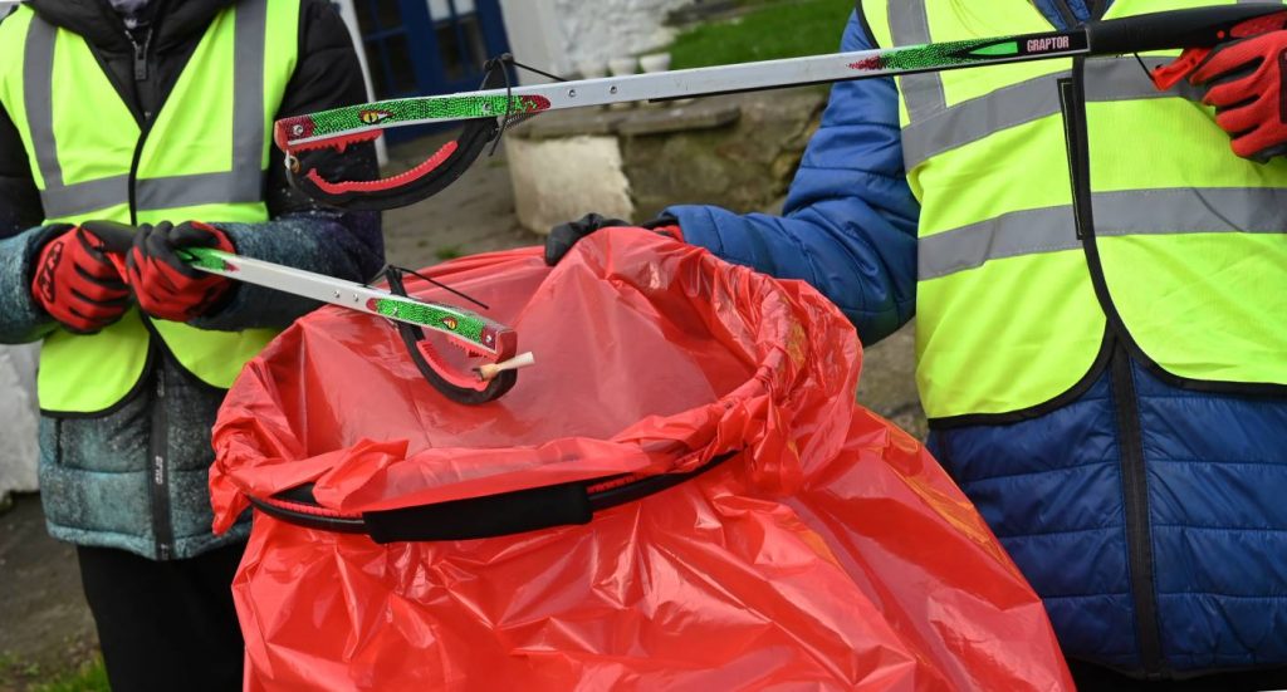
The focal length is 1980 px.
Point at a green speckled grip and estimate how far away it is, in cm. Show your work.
Pixel: (405, 113)
Edge pixels: (278, 126), (548, 101)
Size in the image = √((548 − 278)² + (126 − 101)²) = 271 px
True size ≈ 19.3 cm
Distance = focal length × true size / size in the image = 1980 × 19.3 / 271 = 141.0 cm
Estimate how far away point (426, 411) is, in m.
1.47
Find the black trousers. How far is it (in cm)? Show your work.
Pixel: (165, 619)
Edge pixels: (77, 555), (241, 666)
Size in the image = √((241 − 77)² + (666 − 555)²) = 198 px
True size ≈ 19.3 cm
Distance = focal length × true size / size in the image = 1980 × 19.3 / 198 = 193.0 cm
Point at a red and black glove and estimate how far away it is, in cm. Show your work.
Pixel: (595, 224)
Edge pixels: (546, 241), (679, 221)
Size in the image = √((679 − 546)² + (241 − 221)²) = 134 px
True size ≈ 10.8 cm
Distance = focal length × true size / size in the image = 1980 × 10.8 / 134 = 159.6 cm
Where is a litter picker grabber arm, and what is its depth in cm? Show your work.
Pixel: (377, 303)
Edge pixels: (96, 221), (528, 364)
Size in the image = √((528 − 96)² + (364 − 221)²) = 455 px
True size ≈ 33.7 cm
Distance = focal length × true size / size in the image = 1980 × 33.7 / 455 = 146.7 cm
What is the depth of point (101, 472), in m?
1.91
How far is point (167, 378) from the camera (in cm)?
189.6
